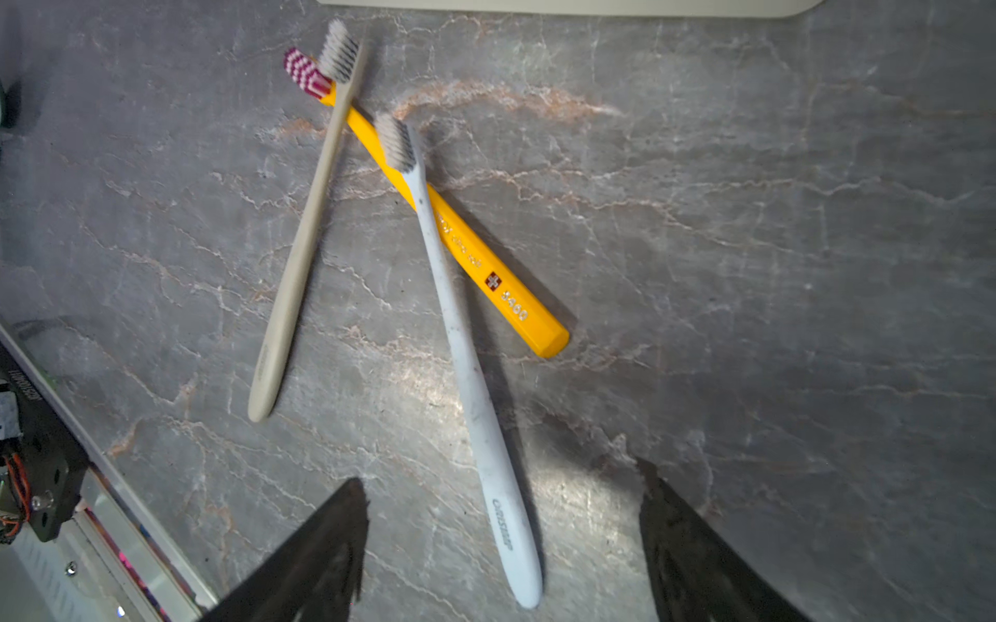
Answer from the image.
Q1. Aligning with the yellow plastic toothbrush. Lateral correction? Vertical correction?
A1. Translate 0.012 meters right and 0.024 meters up.

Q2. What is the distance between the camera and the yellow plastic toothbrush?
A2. About 0.128 meters from the camera.

